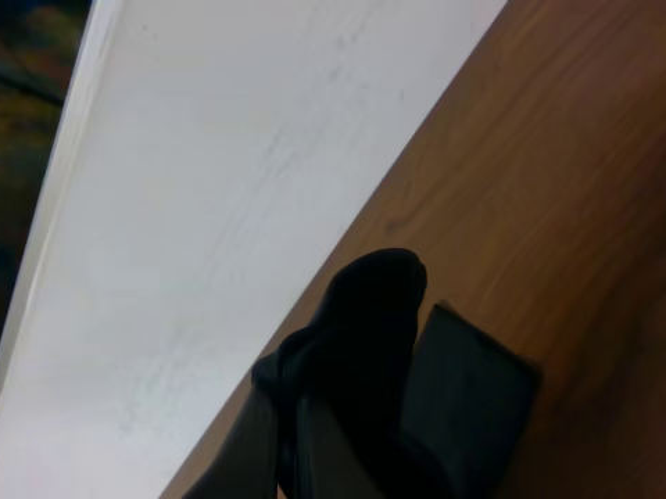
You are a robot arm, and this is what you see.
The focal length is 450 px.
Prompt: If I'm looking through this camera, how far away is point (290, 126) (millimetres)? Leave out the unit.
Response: 524

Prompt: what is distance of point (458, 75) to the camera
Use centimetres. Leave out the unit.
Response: 52.7

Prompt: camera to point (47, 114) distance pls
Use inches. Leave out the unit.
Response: 92.5

